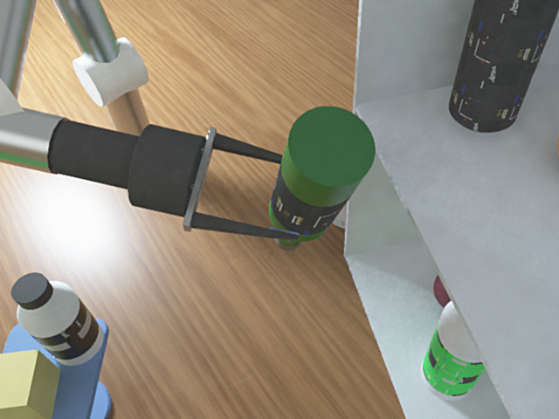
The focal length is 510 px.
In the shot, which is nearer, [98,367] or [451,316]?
[451,316]

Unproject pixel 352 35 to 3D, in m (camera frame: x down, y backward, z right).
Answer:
(-0.348, -1.009, 0.146)

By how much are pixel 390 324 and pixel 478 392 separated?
12.1 centimetres

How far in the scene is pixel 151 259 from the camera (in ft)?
2.32

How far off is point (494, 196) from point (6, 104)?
399 mm

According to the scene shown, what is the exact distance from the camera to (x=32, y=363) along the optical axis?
0.47 m

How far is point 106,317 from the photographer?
657mm

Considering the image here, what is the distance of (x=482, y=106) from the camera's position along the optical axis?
416mm

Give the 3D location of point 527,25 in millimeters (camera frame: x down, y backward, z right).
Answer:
(-131, -354, 177)

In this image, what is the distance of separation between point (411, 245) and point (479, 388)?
0.20 m

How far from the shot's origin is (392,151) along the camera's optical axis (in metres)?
0.44

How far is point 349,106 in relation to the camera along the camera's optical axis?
0.88m

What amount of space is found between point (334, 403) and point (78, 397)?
268 mm

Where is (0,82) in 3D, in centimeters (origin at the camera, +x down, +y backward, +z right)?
(-10.3, -42.1, -22.6)

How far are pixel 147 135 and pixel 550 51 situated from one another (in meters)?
0.39

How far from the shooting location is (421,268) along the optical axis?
66.1 cm

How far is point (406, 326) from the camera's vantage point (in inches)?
24.14

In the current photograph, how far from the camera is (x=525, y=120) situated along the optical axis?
44.9cm

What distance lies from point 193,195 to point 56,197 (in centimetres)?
44.9
